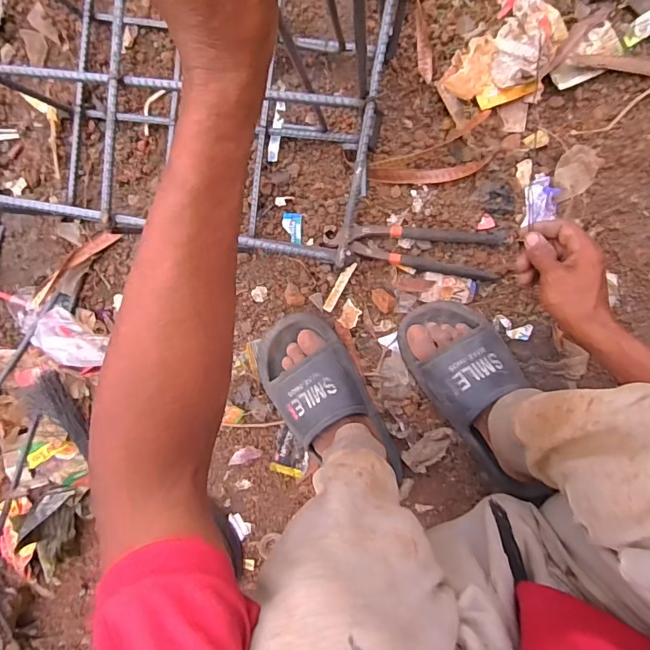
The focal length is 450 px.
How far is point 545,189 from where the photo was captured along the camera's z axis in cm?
55.2

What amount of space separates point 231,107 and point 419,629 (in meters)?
0.249

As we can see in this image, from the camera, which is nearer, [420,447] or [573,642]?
[573,642]

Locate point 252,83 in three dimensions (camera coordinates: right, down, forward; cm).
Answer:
(-3.4, -11.3, 21.1)

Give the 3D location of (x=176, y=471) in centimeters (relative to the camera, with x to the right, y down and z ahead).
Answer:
(-8.4, 8.3, 25.4)

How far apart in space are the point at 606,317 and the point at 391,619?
355 millimetres

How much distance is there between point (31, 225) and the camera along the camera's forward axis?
2.026 ft

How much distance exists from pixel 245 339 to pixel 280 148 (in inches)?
10.13

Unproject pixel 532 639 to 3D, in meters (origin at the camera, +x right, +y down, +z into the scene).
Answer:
(0.098, 0.148, 0.211)

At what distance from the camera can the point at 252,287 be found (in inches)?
23.83

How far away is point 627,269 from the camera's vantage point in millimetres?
547

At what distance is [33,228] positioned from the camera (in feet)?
2.028

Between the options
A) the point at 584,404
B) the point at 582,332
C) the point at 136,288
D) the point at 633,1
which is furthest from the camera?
the point at 633,1

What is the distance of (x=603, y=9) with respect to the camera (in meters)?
0.525

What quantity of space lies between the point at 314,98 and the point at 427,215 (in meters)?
0.223

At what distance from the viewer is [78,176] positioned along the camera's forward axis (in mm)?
589

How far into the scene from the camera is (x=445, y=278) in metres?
0.571

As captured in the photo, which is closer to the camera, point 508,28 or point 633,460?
point 633,460

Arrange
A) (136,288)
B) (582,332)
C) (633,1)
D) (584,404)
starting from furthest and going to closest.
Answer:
(633,1)
(582,332)
(584,404)
(136,288)

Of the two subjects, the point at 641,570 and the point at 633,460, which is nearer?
the point at 641,570

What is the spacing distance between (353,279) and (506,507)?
12.45 inches

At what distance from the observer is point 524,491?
1.856 feet

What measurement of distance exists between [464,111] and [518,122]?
0.067 metres
